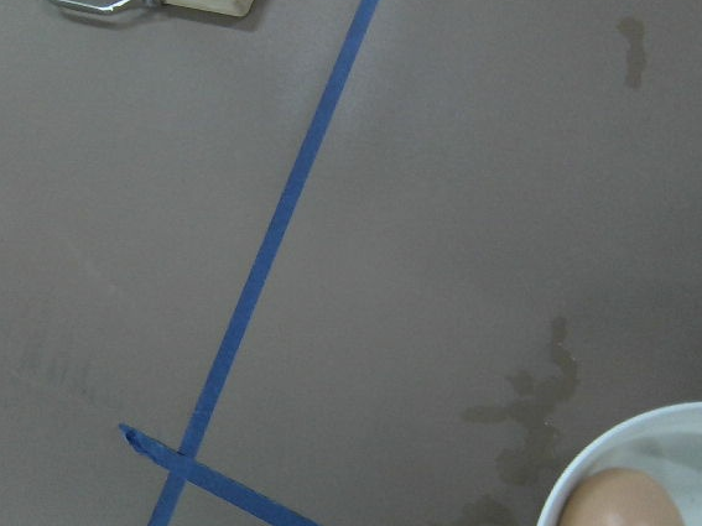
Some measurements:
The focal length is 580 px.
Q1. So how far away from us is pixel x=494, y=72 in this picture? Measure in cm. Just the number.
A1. 27.2

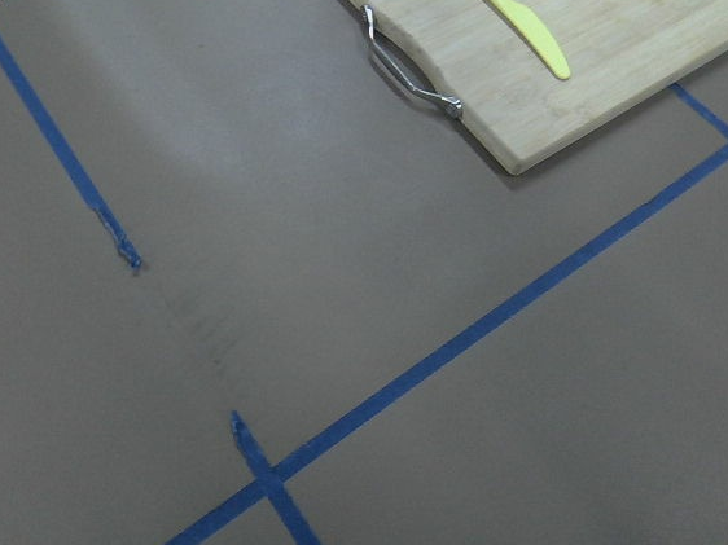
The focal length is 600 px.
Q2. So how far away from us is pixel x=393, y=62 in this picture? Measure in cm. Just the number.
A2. 43.5

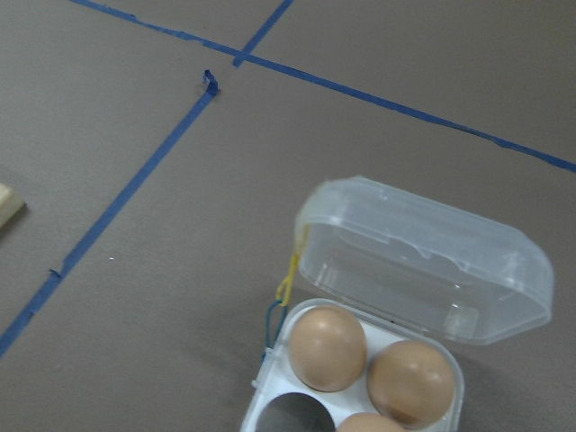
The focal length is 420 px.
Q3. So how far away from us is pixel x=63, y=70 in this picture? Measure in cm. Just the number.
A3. 40.4

